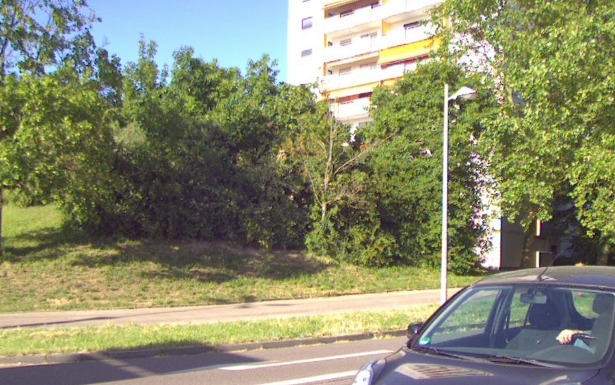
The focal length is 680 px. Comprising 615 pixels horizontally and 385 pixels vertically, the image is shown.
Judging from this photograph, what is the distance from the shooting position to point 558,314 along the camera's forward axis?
20.5ft

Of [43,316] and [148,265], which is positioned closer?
[43,316]

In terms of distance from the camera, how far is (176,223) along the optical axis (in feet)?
86.6

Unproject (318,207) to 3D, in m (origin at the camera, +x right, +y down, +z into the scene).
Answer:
(0.45, 0.61, 29.05)

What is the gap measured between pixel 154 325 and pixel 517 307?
11.1 meters

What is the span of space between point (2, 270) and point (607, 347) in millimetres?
21449

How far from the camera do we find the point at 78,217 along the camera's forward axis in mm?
21492

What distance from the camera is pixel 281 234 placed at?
28890 mm

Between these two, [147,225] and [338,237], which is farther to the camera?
[338,237]

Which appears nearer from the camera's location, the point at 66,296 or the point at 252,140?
the point at 66,296

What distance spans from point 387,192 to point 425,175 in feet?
8.25

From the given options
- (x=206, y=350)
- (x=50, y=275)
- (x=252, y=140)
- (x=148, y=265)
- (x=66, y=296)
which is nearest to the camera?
(x=206, y=350)

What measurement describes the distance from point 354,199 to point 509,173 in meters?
8.45

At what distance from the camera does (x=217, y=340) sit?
1238 centimetres

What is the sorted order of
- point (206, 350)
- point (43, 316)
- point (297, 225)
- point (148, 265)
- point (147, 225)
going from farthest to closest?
point (297, 225) > point (147, 225) > point (148, 265) > point (43, 316) > point (206, 350)

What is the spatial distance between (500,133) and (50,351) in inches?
1063

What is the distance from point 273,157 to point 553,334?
83.1 ft

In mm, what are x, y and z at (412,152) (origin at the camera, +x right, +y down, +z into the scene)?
(5251, -1896, 35044)

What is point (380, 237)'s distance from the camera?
30308 millimetres

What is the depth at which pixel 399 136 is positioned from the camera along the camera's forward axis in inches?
1407

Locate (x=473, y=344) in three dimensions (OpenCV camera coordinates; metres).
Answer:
(1.30, 1.14, 5.31)

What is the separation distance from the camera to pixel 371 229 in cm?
3047

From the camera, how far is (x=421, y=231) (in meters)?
32.1
